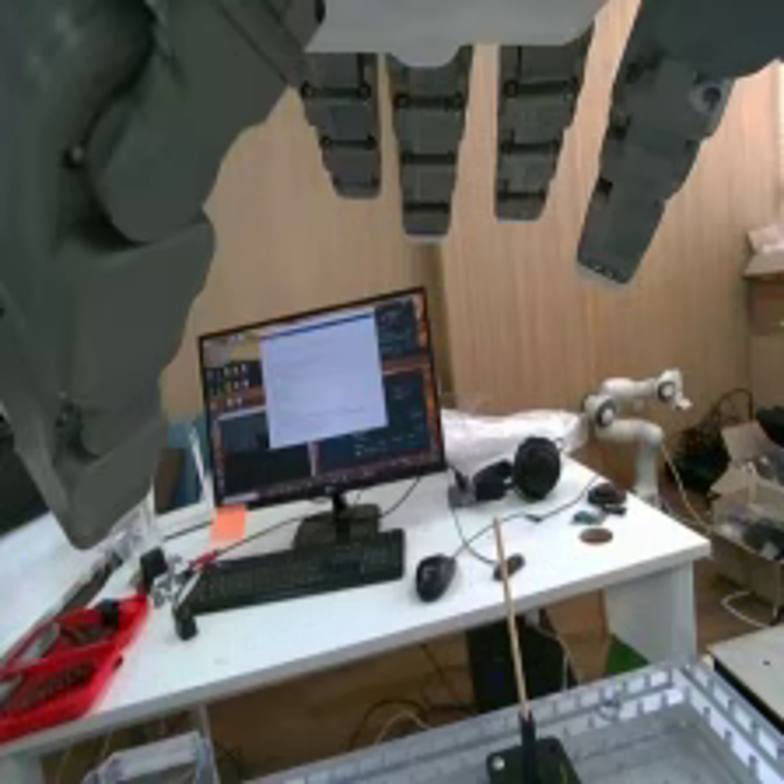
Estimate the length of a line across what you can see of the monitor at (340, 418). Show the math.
Physical size ≈ 53.4 cm
Endpoints: (211, 435), (440, 406)
Size in pixels = √((440 − 211)² + (435 − 406)²) = 231 px
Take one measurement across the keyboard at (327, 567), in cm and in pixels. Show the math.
Physical size ≈ 43.6 cm
Endpoints: (191, 592), (404, 553)
Size in pixels = √((404 − 191)² + (592 − 553)²) = 217 px
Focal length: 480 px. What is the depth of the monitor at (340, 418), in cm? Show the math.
Distance from the camera = focal length × physical size / size in pixels = 480 × 53.4 / 231 = 111.0 cm
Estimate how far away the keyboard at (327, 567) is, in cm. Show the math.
Distance from the camera = focal length × physical size / size in pixels = 480 × 43.6 / 217 = 96.4 cm
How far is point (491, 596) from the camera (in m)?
0.790
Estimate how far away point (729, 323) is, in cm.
296.0
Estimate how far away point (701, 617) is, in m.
1.949
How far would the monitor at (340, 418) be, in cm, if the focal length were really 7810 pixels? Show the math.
Distance from the camera = focal length × physical size / size in pixels = 7810 × 53.4 / 231 = 1805.4 cm
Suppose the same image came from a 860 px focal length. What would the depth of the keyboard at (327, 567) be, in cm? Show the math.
Distance from the camera = focal length × physical size / size in pixels = 860 × 43.6 / 217 = 172.8 cm
